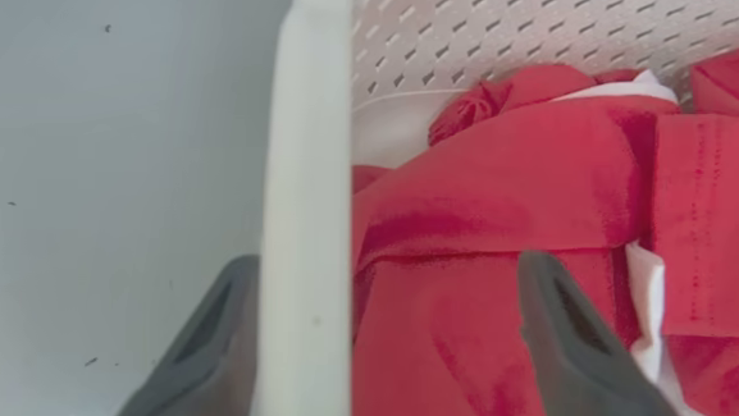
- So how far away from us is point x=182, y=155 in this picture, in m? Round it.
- around 0.24m
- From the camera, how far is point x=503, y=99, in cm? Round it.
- around 20cm
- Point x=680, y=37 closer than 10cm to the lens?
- nope
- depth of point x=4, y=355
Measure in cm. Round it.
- around 22cm
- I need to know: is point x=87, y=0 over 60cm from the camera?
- nope
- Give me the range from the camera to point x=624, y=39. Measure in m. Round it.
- around 0.20m
